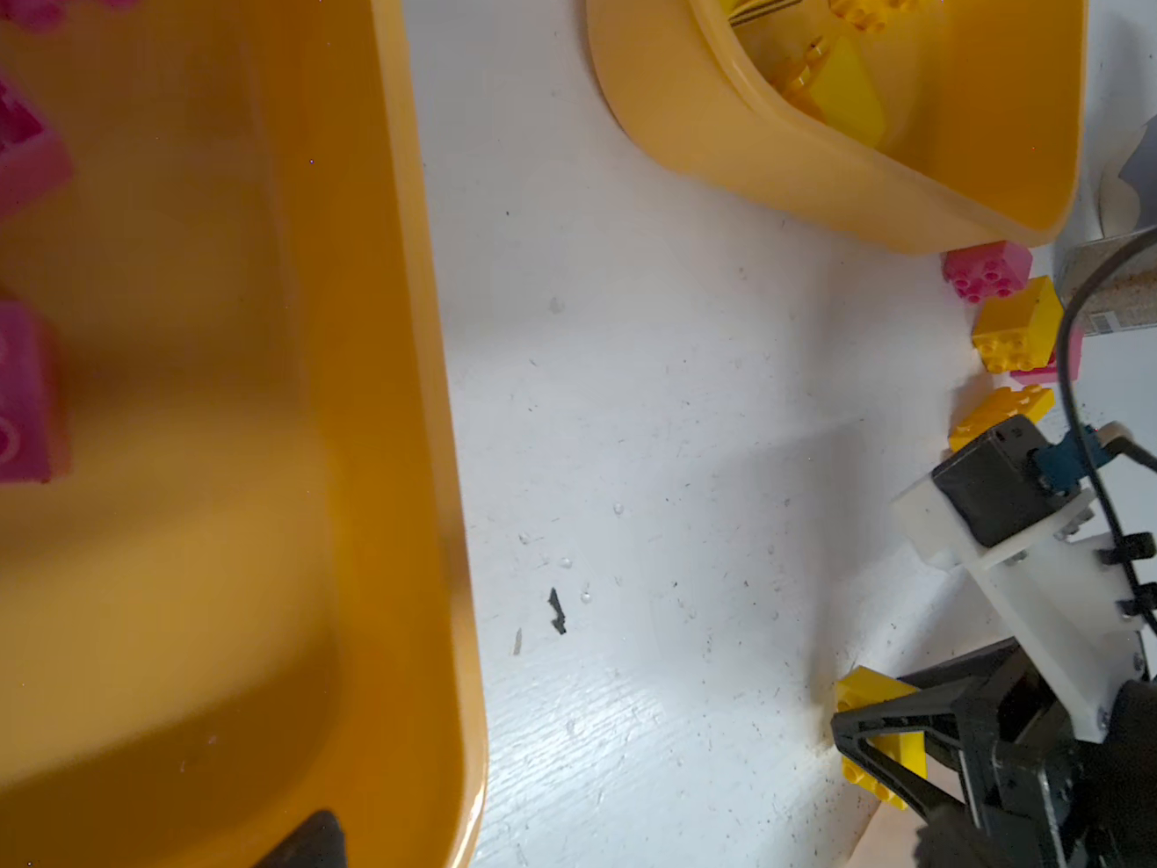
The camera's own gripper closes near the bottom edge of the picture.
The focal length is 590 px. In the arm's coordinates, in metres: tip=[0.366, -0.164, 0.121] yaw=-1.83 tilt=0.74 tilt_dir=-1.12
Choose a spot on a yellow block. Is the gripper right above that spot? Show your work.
Yellow block: at (1017, 323)
Spot straight below the gripper: (426, 675)
Gap right in the picture ~ 0.324 m
Gap up in the picture ~ 0.142 m
Picture right, in the arm's axes = (cos(yaw), sin(yaw)) = (cos(-1.83), sin(-1.83)) = (-0.256, -0.967)
Picture up, in the arm's axes = (-sin(yaw), cos(yaw)) = (0.967, -0.256)
Move = gap right * picture right + gap up * picture up = 0.324 * (-0.256, -0.967) + 0.142 * (0.967, -0.256) = (0.054, -0.350) m
Target = tip + move = (0.366, -0.164) + (0.054, -0.350) = (0.420, -0.514) m
Length of the move = sqrt(0.054**2 + (-0.350)**2) = 0.354 m
Lined up (within 0.02 m)? 0.354 >= 0.02, so no
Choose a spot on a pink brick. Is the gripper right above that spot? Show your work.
Pink brick: at (988, 272)
Spot straight below the gripper: (426, 675)
Gap right in the picture ~ 0.297 m
Gap up in the picture ~ 0.165 m
Picture right, in the arm's axes = (cos(yaw), sin(yaw)) = (cos(-1.83), sin(-1.83)) = (-0.256, -0.967)
Picture up, in the arm's axes = (-sin(yaw), cos(yaw)) = (0.967, -0.256)
Move = gap right * picture right + gap up * picture up = 0.297 * (-0.256, -0.967) + 0.165 * (0.967, -0.256) = (0.084, -0.329) m
Target = tip + move = (0.366, -0.164) + (0.084, -0.329) = (0.450, -0.493) m
Length of the move = sqrt(0.084**2 + (-0.329)**2) = 0.340 m
Lined up (within 0.02 m)? 0.340 >= 0.02, so no
